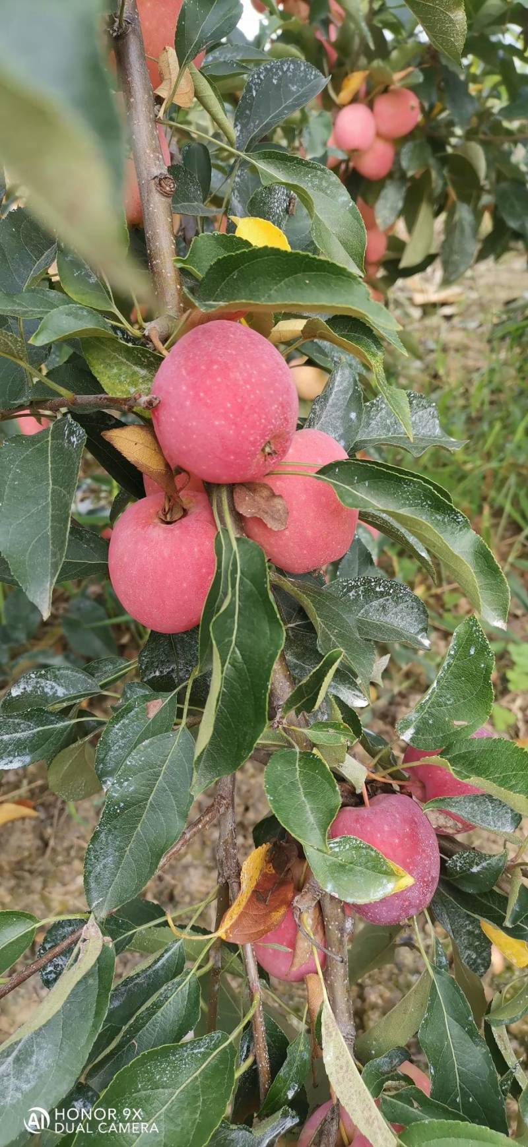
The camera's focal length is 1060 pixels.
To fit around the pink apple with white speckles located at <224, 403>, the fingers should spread 0.07 meters.
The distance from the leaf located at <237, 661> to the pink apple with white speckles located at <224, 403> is 0.11 meters.
